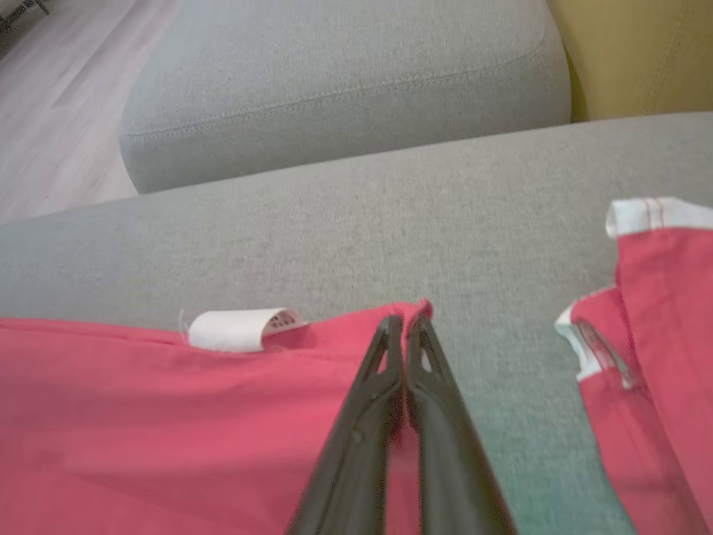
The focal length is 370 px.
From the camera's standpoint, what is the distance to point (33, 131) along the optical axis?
1.42 meters

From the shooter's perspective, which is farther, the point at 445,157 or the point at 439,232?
the point at 445,157

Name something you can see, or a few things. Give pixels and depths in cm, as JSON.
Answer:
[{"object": "white label", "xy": [237, 328], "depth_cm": 16.6}]

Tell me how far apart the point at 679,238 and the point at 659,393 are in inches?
2.24

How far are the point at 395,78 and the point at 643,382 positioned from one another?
357mm

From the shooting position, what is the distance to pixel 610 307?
5.15 inches

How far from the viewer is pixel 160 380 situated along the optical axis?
0.17 m

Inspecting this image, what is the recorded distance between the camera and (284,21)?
1.504 ft

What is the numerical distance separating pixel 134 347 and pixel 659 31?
0.44 metres

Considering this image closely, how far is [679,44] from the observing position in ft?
0.90

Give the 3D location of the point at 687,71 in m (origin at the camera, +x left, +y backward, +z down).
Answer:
(-0.279, -0.282, -0.168)

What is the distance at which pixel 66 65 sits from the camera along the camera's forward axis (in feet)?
5.64

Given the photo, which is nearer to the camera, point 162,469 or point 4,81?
point 162,469

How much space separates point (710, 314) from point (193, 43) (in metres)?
0.59

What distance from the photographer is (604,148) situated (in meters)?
0.23

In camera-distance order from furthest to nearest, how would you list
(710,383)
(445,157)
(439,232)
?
1. (445,157)
2. (439,232)
3. (710,383)

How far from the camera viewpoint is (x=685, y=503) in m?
0.10

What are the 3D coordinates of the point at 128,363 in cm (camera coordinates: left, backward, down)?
(10.5, -17.8, 4.5)
